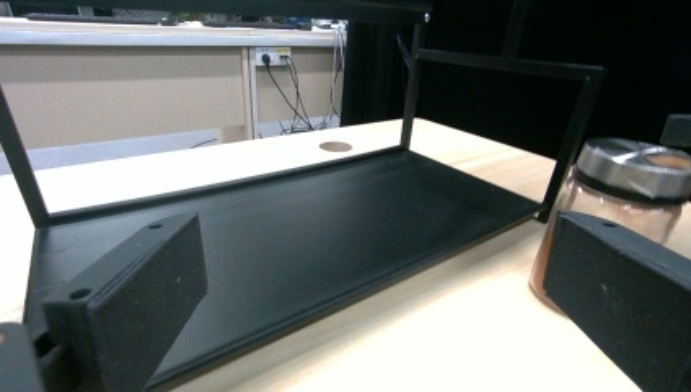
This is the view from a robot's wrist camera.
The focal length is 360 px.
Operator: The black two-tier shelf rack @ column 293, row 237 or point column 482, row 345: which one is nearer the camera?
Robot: point column 482, row 345
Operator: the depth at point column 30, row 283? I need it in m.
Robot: approximately 0.206 m
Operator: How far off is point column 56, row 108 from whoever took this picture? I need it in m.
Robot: approximately 1.295 m
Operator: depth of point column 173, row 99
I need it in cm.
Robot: approximately 148.5 cm
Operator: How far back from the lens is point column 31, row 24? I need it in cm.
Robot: approximately 128.4 cm
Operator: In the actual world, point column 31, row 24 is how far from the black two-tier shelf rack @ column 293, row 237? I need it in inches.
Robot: approximately 64.5 in
